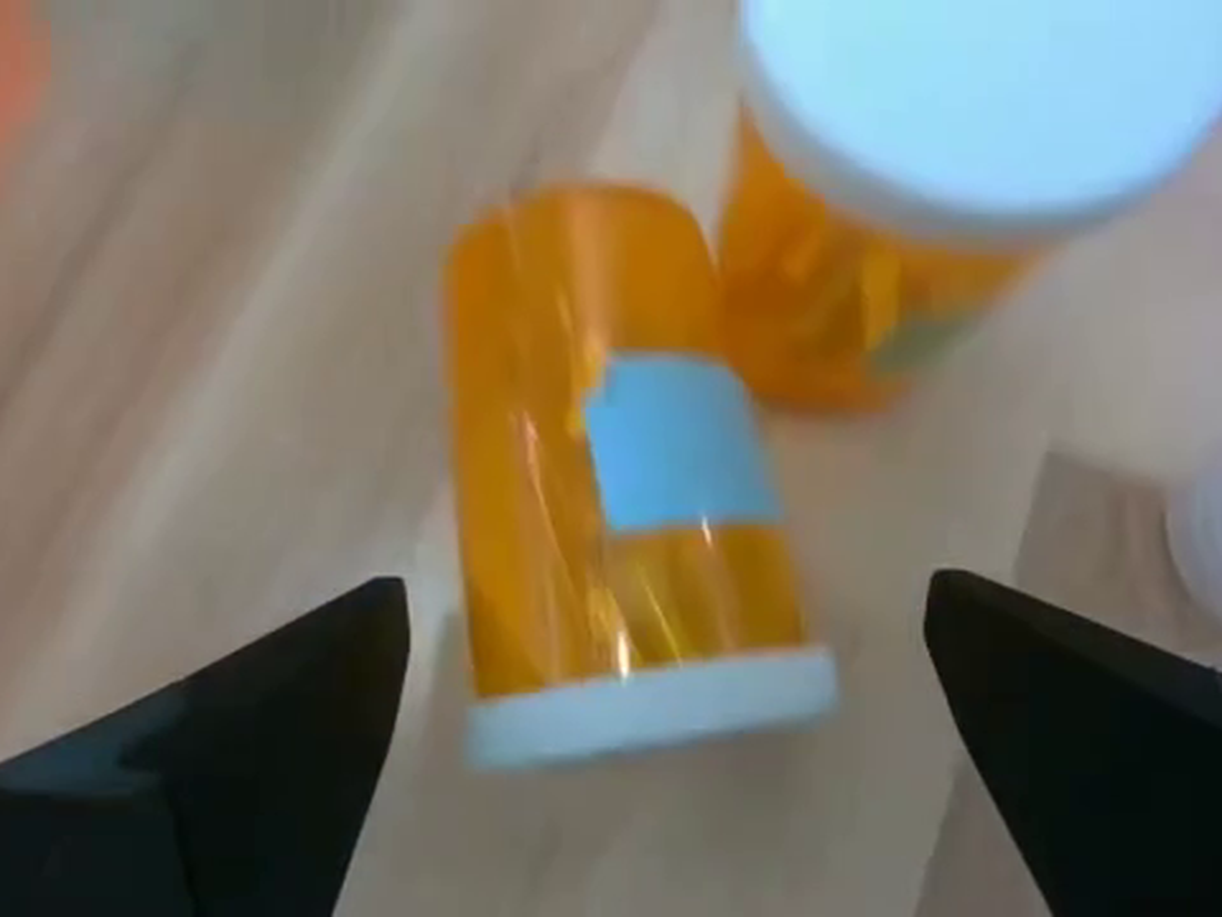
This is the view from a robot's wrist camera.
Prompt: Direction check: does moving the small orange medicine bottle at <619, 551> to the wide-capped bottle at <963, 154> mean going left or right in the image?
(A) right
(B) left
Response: A

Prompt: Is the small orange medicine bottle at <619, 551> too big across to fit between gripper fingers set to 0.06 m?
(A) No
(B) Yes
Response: A

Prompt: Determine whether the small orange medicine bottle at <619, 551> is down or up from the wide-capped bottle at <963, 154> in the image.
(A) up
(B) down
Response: B

